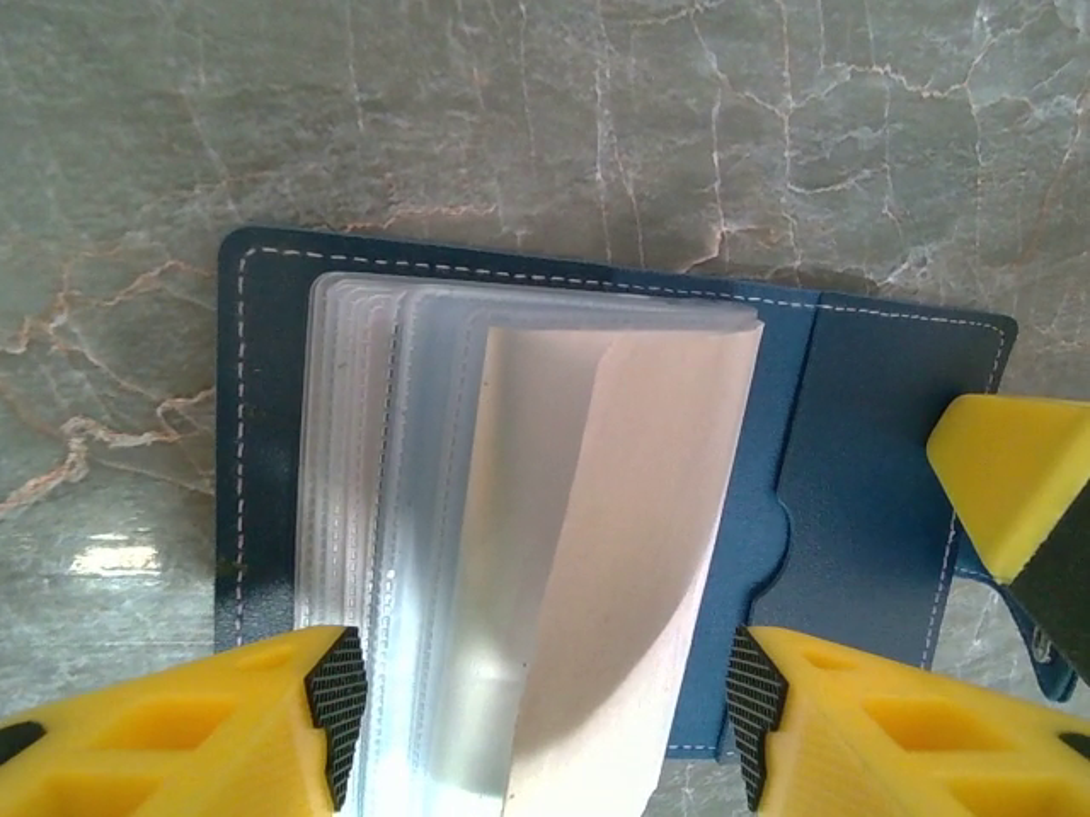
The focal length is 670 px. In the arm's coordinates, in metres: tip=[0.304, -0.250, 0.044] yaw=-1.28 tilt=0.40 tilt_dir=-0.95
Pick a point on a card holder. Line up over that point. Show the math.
Card holder: pixel (838, 548)
Where the gripper would land: (539, 648)
Error right in the image ≈ 0.080 m
Error up in the image ≈ -0.016 m (measured parallel to the ground, though from here the point appears above the landing spot)
Image right, in the arm's axes = (cos(yaw), sin(yaw)) = (cos(-1.28), sin(-1.28)) = (0.287, -0.958)
Image up, in the arm's axes = (-sin(yaw), cos(yaw)) = (0.958, 0.287)
Move = error right · image right + error up · image up = 0.080 · (0.287, -0.958) + (-0.016) · (0.958, 0.287) = (0.008, -0.081) m
Goal = tip + move = (0.304, -0.250) + (0.008, -0.081) = (0.312, -0.331) m
Distance to move = √(0.008² + (-0.081)²) = 0.081 m
Already lined up (within 0.02 m)? 0.081 ≥ 0.02, so no
